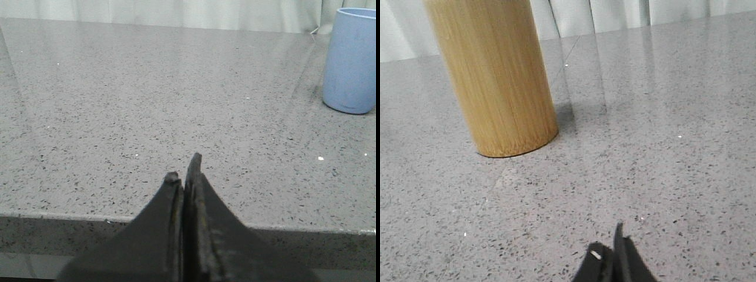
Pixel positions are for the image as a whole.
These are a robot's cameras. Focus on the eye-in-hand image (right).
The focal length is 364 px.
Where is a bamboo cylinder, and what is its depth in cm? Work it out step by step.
Position in the image: (499, 75)
Edge pixels: (450, 82), (543, 61)
Size in the image = √((543 - 450)² + (82 - 61)²) = 95 px
Physical size ≈ 7.8 cm
Depth = focal length · physical size / size in the image = 364 · 7.8 / 95 = 29.9 cm
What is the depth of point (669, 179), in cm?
25.8
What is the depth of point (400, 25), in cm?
74.4
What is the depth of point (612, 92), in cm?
42.9
